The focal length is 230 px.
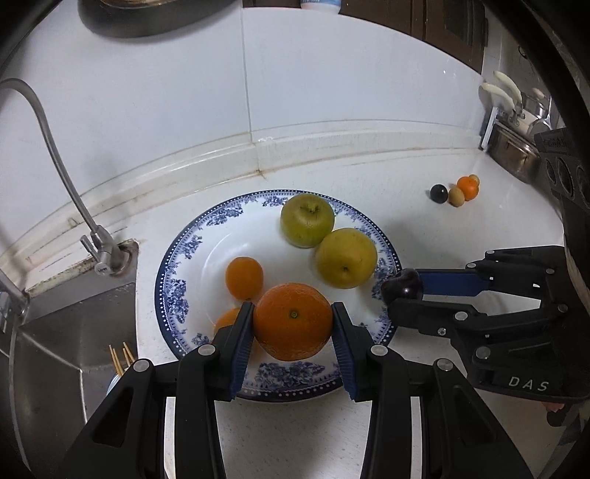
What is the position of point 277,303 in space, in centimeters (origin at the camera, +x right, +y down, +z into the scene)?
(-0.7, 2.4, 10.0)

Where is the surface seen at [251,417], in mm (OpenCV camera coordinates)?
(-28, 113, 121)

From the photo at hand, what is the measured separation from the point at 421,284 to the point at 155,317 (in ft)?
0.70

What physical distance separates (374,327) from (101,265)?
0.27 m

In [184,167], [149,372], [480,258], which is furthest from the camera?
[184,167]

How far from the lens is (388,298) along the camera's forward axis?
13.3cm

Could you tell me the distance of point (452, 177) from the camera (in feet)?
1.12

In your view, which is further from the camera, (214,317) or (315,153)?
(315,153)

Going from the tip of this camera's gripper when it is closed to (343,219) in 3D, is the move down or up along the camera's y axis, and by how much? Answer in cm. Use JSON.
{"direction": "up", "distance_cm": 6.8}

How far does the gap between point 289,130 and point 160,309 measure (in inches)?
11.37

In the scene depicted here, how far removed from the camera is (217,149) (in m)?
0.28

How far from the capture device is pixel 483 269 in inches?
4.25

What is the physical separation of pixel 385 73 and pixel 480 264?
35.1 centimetres

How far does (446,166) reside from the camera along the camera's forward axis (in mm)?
371

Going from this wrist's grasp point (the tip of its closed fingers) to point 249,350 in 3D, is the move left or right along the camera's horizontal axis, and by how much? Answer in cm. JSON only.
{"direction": "left", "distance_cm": 1.9}

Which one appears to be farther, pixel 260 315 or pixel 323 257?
pixel 323 257

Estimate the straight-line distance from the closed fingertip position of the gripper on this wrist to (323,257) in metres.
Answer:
0.05

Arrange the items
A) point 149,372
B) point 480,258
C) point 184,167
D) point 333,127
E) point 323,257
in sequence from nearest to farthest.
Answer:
point 149,372
point 323,257
point 480,258
point 184,167
point 333,127

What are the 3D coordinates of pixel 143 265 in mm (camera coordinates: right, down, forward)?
(-163, 17, 211)

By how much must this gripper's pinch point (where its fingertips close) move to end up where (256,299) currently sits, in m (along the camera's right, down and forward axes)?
(-0.029, 0.005, 0.050)

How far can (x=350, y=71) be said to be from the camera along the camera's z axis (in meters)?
0.26

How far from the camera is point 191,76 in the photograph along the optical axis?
7.59 inches

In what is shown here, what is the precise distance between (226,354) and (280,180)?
26.9 cm

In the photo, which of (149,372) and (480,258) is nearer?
(149,372)

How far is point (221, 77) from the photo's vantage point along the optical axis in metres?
0.21

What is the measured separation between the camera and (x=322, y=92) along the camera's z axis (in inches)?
10.80

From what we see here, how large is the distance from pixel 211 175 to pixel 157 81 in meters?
0.16
